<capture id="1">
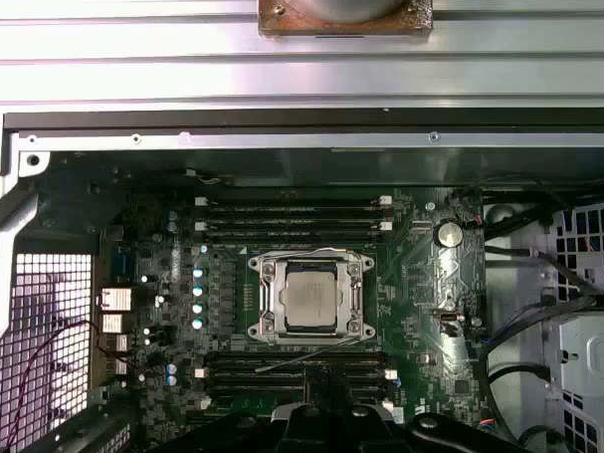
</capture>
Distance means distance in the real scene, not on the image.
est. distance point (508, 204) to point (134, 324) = 0.32 m.
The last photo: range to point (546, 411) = 0.27 m.
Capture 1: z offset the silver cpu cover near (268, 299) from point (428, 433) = 0.21 m.
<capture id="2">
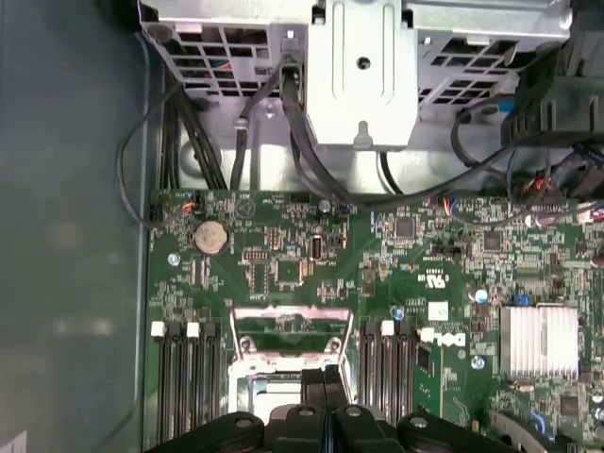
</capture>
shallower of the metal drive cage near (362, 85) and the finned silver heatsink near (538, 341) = The metal drive cage.
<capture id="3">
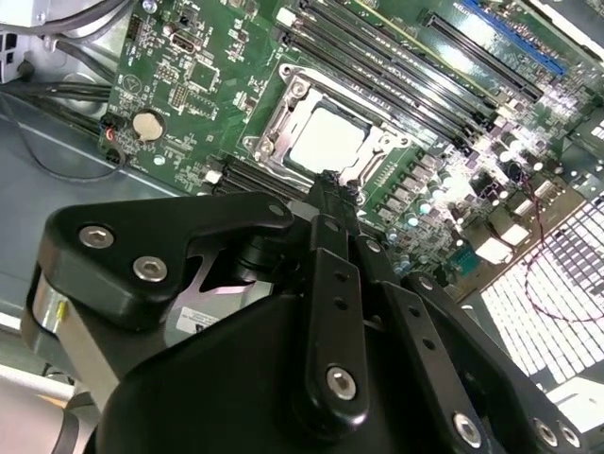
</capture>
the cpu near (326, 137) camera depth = 0.25 m.
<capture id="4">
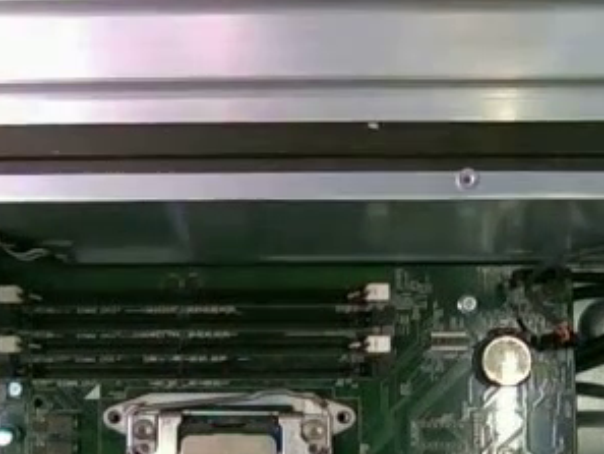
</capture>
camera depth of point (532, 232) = 0.29 m.
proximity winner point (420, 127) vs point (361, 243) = Point (420, 127).
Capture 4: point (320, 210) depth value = 0.25 m.
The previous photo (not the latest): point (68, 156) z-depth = 0.26 m.
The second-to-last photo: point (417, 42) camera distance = 0.22 m.
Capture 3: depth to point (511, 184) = 0.28 m.
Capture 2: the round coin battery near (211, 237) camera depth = 0.23 m.
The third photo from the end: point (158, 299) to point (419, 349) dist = 0.16 m.
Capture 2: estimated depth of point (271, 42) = 0.18 m.
